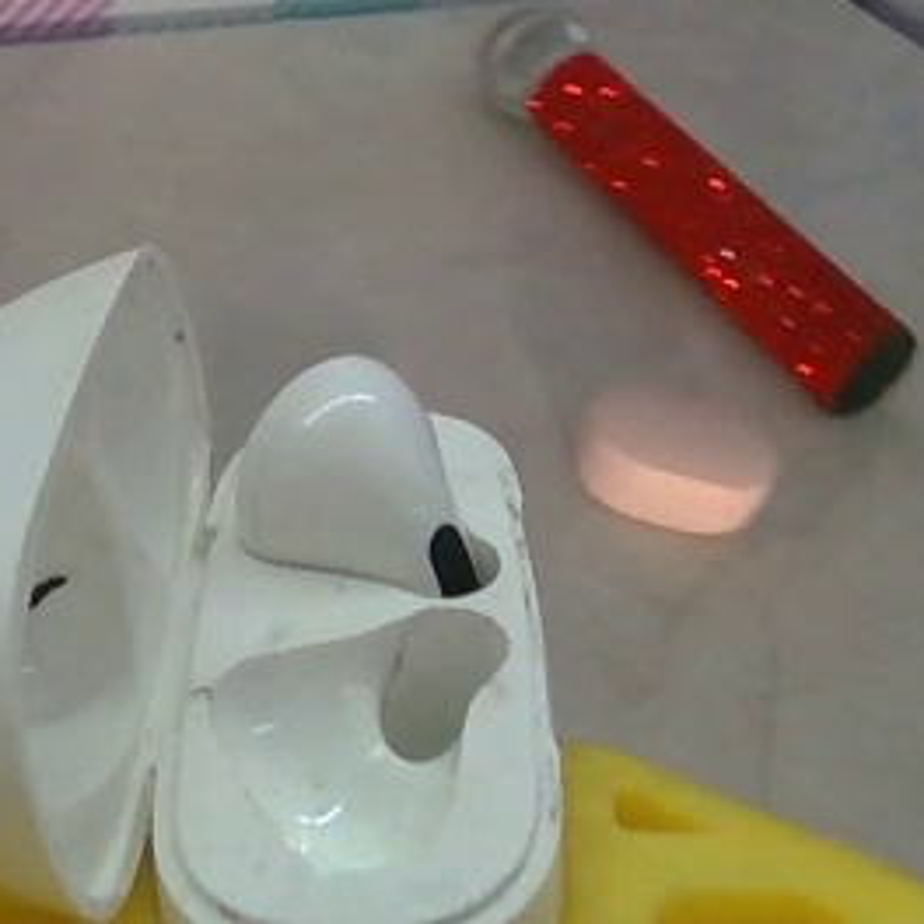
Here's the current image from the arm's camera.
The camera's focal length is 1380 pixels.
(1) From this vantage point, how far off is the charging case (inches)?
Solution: Approx. 2.5 inches
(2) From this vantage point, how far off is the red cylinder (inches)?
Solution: Approx. 20.1 inches
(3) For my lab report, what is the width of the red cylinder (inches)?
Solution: Approx. 1.6 inches
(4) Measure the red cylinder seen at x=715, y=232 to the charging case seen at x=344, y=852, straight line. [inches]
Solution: Approx. 18.5 inches
